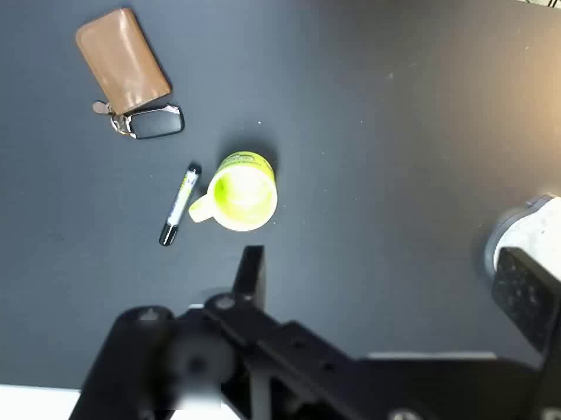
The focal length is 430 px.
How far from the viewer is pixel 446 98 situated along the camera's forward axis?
601mm

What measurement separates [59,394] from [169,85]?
0.549m

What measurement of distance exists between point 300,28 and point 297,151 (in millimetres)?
163

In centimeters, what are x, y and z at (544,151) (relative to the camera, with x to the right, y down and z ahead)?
(40.2, -9.0, 63.4)

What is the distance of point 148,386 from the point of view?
87 mm

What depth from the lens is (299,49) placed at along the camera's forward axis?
22.59 inches

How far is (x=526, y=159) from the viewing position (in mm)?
637

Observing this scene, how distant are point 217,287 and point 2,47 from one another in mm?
430

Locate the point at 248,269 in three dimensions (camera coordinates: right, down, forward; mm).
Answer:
(-10, 19, 137)

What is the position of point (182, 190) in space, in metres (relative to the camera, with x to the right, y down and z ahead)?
(-0.137, -0.028, 0.612)

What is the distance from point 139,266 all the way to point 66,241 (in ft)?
0.356

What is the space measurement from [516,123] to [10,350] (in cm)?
86.2

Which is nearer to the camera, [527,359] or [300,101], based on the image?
[300,101]

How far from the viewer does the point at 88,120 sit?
0.594 m

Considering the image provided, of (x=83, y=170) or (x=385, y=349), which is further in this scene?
(x=385, y=349)

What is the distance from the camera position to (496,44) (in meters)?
0.580

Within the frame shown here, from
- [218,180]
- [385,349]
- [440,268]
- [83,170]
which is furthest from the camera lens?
[385,349]

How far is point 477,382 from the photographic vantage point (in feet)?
0.283

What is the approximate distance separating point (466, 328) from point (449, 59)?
1.486 feet

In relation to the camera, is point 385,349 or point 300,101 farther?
point 385,349

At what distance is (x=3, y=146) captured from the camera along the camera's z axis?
602 mm

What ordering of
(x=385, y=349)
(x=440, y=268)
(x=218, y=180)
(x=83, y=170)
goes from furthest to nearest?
1. (x=385, y=349)
2. (x=440, y=268)
3. (x=83, y=170)
4. (x=218, y=180)

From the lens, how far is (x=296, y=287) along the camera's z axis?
0.691 meters
